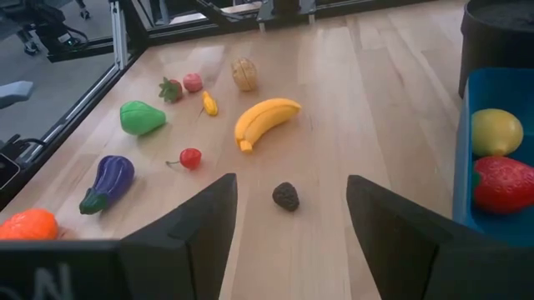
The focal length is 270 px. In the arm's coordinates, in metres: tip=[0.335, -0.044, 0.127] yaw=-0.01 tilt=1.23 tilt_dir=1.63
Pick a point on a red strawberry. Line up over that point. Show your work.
Red strawberry: at (503, 192)
Going straight down, the gripper lands: below the picture
Gap right in the picture ≈ 0.150 m
Gap up in the picture ≈ 0.061 m
Picture right, in the arm's axes = (cos(yaw), sin(yaw)) = (cos(-0.01), sin(-0.01)) = (1.000, -0.010)
Picture up, in the arm's axes = (-sin(yaw), cos(yaw)) = (0.010, 1.000)
Move = gap right · picture right + gap up · picture up = 0.150 · (1.000, -0.010) + 0.061 · (0.010, 1.000) = (0.151, 0.059) m
Target = tip + move = (0.335, -0.044) + (0.151, 0.059) = (0.486, 0.015) m
Length of the move = √(0.151² + 0.059²) = 0.162 m
Lined up before the move (within 0.02 m)? 0.162 ≥ 0.02, so no
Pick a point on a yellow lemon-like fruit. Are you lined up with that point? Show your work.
Yellow lemon-like fruit: at (497, 128)
Going straight down, the gripper lands: below the picture
Gap right in the picture ≈ 0.178 m
Gap up in the picture ≈ 0.118 m
Picture right, in the arm's axes = (cos(yaw), sin(yaw)) = (cos(-0.01), sin(-0.01)) = (1.000, -0.010)
Picture up, in the arm's axes = (-sin(yaw), cos(yaw)) = (0.010, 1.000)
Move = gap right · picture right + gap up · picture up = 0.178 · (1.000, -0.010) + 0.118 · (0.010, 1.000) = (0.179, 0.116) m
Target = tip + move = (0.335, -0.044) + (0.179, 0.116) = (0.514, 0.072) m
Length of the move = √(0.179² + 0.116²) = 0.213 m
Lined up (within 0.02 m)? 0.213 ≥ 0.02, so no
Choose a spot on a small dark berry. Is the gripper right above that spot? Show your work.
Small dark berry: at (284, 192)
Going straight down, the gripper lands: below the picture
Gap right in the picture ≈ -0.014 m
Gap up in the picture ≈ 0.098 m
Picture right, in the arm's axes = (cos(yaw), sin(yaw)) = (cos(-0.01), sin(-0.01)) = (1.000, -0.010)
Picture up, in the arm's axes = (-sin(yaw), cos(yaw)) = (0.010, 1.000)
Move = gap right · picture right + gap up · picture up = -0.014 · (1.000, -0.010) + 0.098 · (0.010, 1.000) = (-0.013, 0.098) m
Target = tip + move = (0.335, -0.044) + (-0.013, 0.098) = (0.322, 0.054) m
Length of the move = √((-0.013)² + 0.098²) = 0.099 m
Lined up (within 0.02 m)? 0.099 ≥ 0.02, so no
